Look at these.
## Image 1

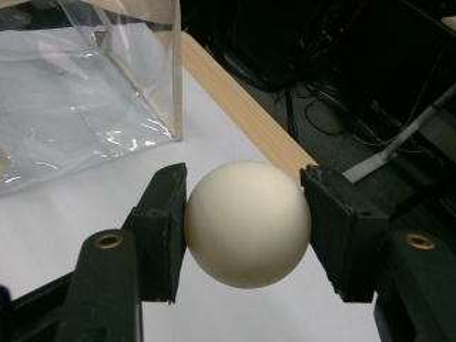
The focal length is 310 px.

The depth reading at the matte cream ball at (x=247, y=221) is 0.081 m.
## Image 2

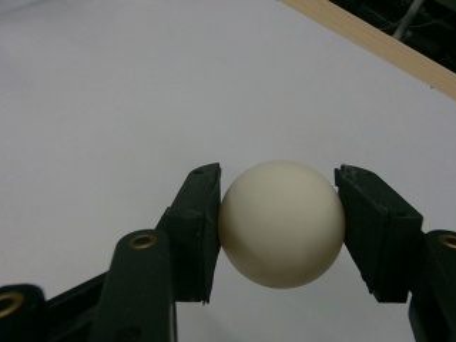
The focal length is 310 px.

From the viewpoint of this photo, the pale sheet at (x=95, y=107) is 0.243 m away.
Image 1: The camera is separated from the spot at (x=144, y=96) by 0.432 m.
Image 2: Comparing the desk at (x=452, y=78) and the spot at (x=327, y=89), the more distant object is the desk at (x=452, y=78).
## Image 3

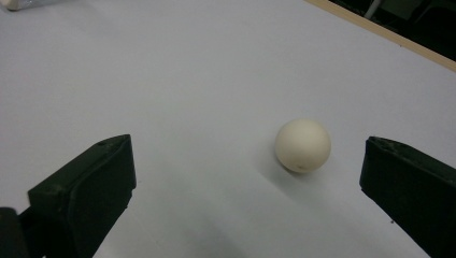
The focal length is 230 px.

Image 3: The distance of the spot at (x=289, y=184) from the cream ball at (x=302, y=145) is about 0.035 m.
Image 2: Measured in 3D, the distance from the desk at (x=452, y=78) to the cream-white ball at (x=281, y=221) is 0.387 m.
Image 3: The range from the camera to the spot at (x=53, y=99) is 0.193 m.
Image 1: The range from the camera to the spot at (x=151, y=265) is 0.072 m.
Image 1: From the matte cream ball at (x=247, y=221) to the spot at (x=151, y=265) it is 0.026 m.
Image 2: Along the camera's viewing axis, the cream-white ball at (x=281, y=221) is 0.079 m out.
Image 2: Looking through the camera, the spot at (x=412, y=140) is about 0.257 m away.
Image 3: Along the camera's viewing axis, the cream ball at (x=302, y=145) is 0.160 m out.
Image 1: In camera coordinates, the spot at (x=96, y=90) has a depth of 0.414 m.
